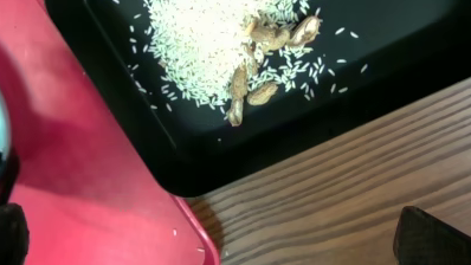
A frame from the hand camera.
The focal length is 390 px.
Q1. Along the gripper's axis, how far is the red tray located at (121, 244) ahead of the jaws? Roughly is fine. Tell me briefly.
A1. 19 cm along the approach axis.

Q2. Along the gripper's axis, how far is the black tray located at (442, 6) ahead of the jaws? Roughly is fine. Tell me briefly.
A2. 19 cm along the approach axis.

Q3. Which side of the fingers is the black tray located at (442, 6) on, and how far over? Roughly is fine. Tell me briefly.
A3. Just about 16 cm to the right.

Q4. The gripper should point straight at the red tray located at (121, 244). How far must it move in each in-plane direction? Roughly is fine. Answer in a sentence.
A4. 8 cm to the left and 21 cm down should do it.

